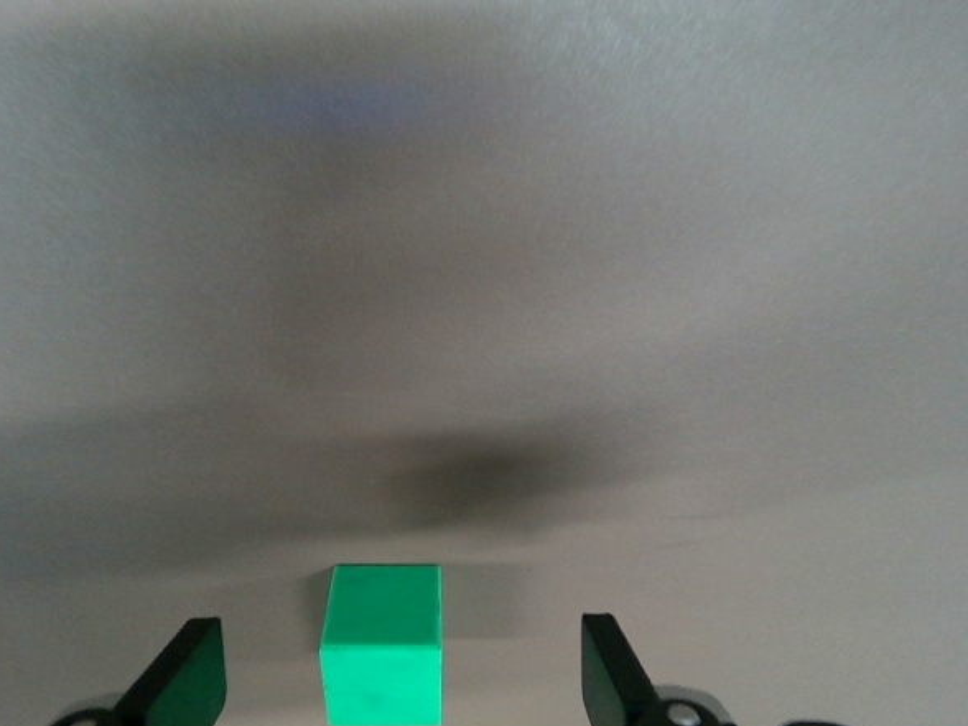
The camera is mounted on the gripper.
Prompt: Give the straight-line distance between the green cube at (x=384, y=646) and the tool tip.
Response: 23mm.

